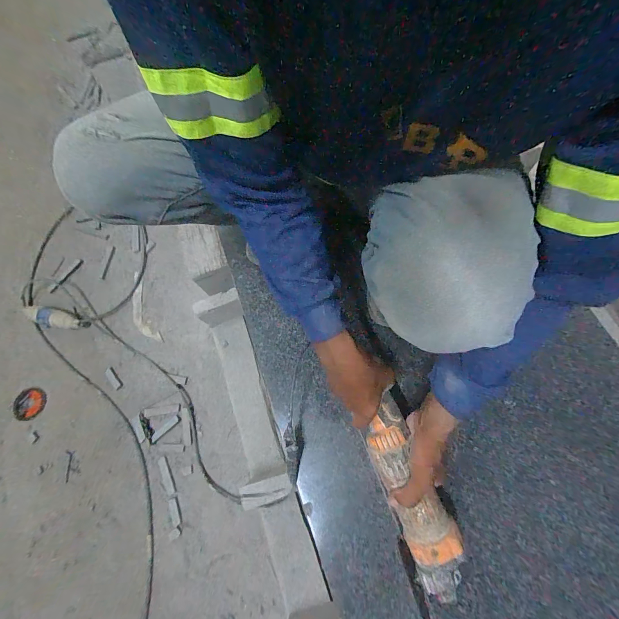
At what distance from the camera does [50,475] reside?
2.287 ft

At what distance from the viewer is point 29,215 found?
1.087 meters

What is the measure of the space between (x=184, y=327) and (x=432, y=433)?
2.189ft

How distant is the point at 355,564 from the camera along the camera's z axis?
19.09 inches

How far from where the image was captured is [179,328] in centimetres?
81.5

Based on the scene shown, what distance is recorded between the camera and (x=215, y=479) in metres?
0.668

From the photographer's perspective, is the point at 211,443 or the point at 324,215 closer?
the point at 324,215

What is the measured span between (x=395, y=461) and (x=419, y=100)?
0.417m

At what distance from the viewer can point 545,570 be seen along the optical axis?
46.2cm

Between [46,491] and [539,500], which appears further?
[46,491]

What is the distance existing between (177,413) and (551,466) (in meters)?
0.765

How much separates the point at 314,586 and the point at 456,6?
837 mm

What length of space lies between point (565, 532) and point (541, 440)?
0.135 m

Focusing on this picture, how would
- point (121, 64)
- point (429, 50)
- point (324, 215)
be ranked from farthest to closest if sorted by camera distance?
point (121, 64)
point (324, 215)
point (429, 50)

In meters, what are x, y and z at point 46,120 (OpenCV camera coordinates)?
(-0.986, -0.708, 1.124)

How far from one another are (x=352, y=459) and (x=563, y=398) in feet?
1.283

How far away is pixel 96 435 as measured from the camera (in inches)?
27.87

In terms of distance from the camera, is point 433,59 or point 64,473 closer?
point 433,59

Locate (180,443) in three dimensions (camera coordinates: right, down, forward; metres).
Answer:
(-0.306, 0.317, 0.708)

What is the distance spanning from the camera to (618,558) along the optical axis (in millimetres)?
459

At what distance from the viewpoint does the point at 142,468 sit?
0.707 meters

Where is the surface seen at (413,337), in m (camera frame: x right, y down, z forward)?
(0.084, 0.022, 0.243)

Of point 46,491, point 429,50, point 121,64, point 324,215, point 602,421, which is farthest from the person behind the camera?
point 121,64
